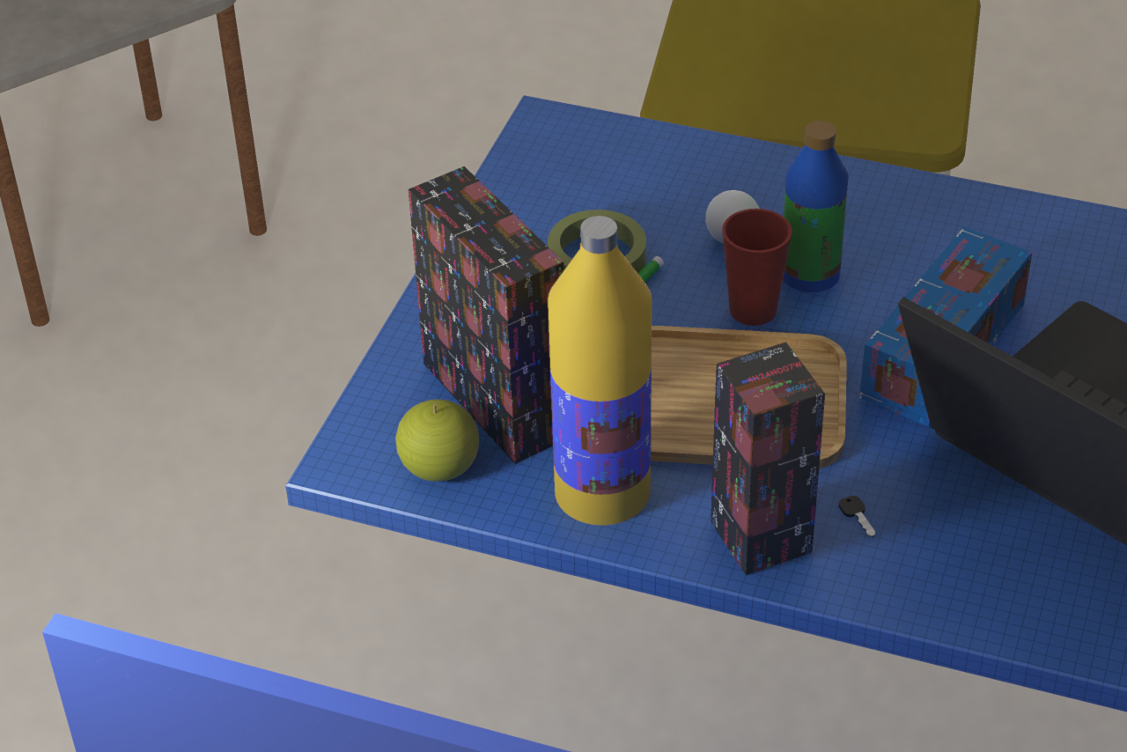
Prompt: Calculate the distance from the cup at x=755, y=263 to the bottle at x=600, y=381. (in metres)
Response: 0.31

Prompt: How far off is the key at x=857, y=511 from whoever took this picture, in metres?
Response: 1.99

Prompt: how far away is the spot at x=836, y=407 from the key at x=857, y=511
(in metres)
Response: 0.14

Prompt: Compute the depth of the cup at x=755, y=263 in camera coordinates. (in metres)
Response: 2.11

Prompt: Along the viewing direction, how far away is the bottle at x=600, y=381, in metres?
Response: 1.86

